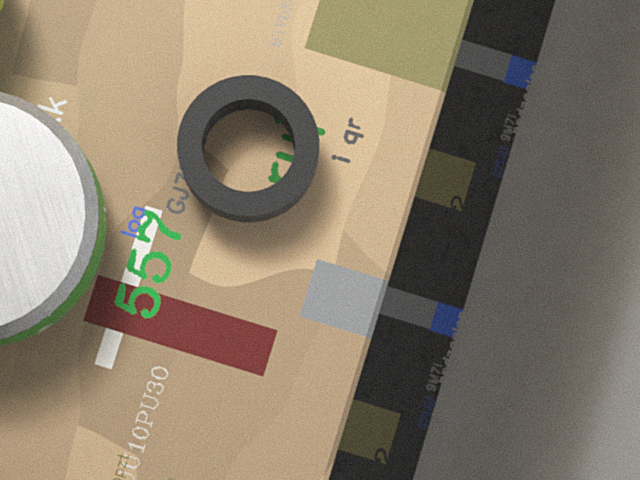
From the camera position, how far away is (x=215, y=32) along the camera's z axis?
1.834 feet

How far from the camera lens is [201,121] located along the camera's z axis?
1.759 ft

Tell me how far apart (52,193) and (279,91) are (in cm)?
8.5

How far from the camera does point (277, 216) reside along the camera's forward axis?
1.813 ft

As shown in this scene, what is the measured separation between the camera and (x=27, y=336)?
0.536m

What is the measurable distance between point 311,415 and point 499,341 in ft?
2.003

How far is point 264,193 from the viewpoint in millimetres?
534

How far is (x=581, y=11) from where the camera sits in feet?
4.134

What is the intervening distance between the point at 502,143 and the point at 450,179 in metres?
0.060

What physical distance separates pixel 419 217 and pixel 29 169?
0.962 meters

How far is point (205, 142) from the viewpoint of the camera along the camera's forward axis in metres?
0.555

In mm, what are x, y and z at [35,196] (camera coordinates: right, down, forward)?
(-93, -14, 515)

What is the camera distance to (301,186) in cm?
53.5

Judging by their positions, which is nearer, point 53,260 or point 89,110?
point 53,260

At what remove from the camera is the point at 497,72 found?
1477 mm

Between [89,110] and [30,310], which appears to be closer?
[30,310]

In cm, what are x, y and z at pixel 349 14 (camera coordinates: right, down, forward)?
(1.1, -8.1, 56.1)

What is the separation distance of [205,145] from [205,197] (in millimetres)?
28

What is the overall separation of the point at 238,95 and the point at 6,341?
115 millimetres

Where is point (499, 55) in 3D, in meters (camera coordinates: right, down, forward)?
(0.169, -0.174, 1.478)
